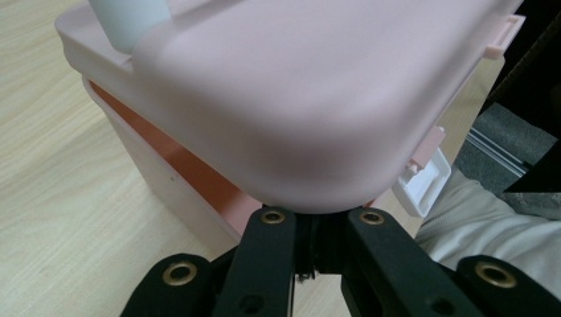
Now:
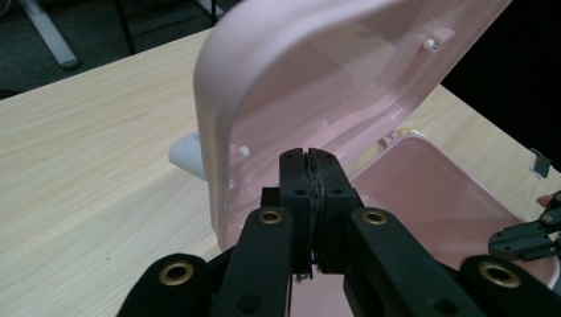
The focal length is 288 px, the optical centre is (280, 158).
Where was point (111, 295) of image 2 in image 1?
out of view
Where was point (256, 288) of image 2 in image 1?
on the gripper
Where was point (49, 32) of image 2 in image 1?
out of view
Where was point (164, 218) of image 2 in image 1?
[45, 107]
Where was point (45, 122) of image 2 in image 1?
out of view
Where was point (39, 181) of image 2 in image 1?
out of view
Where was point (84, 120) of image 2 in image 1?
out of view
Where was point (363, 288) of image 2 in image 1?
on the gripper
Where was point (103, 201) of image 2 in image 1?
out of view
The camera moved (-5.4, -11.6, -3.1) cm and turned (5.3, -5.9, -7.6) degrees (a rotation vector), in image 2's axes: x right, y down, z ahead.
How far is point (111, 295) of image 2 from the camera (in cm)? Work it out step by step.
Match in image 1: out of view, so can't triangulate
Depth by eye ≈ 27.3 cm
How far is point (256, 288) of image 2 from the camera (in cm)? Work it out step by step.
Match in image 1: it moves with the camera, so can't triangulate
Depth by eye ≈ 5.1 cm
